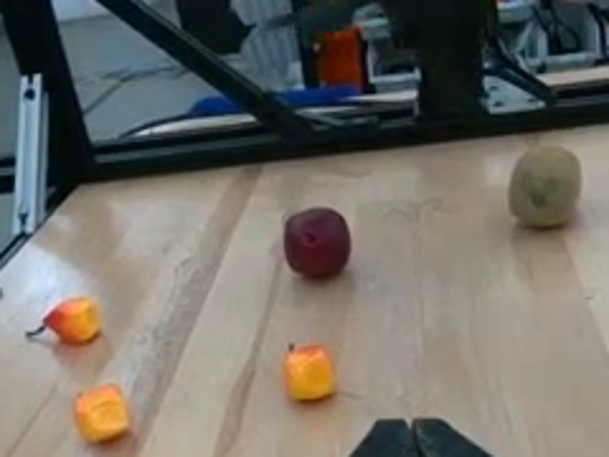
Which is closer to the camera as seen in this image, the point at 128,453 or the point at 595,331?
the point at 128,453

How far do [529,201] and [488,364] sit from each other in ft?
0.531

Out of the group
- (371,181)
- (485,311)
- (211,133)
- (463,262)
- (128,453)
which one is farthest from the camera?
(211,133)

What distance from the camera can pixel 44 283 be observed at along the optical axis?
1.994 feet

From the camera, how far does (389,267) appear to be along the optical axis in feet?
1.768

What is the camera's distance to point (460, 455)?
0.089 m

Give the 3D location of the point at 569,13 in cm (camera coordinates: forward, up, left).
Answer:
(233.6, 59.7, -74.7)

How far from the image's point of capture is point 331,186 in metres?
0.696

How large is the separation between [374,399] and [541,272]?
0.509 feet

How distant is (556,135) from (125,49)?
15.569 feet

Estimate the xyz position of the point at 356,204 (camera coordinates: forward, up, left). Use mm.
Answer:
(650, 18, -42)

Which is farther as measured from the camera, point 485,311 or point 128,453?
point 485,311

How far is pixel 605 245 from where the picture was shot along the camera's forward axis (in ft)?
1.706

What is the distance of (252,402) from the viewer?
1.387ft

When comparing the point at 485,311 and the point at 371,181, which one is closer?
the point at 485,311

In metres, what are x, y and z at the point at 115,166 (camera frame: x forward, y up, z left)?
(0.800, 0.058, 0.181)

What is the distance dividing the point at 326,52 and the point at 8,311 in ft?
7.594

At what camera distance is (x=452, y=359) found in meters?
0.430

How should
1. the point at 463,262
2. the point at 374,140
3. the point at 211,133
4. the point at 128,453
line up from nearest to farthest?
the point at 128,453
the point at 463,262
the point at 374,140
the point at 211,133

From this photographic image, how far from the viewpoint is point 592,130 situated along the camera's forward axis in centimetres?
71.6

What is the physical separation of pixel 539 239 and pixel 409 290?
10.3 centimetres

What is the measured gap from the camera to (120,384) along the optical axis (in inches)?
18.10

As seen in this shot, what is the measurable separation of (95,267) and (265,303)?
16.3 cm
